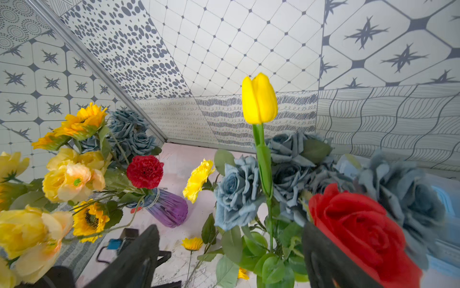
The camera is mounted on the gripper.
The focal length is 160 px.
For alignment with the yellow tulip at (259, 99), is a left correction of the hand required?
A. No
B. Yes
A
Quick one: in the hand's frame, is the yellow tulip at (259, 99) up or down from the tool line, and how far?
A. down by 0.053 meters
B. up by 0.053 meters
B
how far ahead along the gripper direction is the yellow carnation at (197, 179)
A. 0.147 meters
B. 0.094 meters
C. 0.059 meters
A
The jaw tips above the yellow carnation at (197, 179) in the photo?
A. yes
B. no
B
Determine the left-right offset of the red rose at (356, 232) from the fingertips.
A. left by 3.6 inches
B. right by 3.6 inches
B
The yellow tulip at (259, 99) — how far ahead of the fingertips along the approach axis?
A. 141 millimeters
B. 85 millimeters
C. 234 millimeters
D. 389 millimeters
B
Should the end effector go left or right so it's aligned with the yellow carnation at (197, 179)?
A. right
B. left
B
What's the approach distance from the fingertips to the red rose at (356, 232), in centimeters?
1.3 centimeters.
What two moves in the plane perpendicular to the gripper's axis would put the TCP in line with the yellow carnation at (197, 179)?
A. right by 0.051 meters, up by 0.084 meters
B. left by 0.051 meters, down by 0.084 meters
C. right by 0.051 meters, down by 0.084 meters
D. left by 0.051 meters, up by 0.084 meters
B
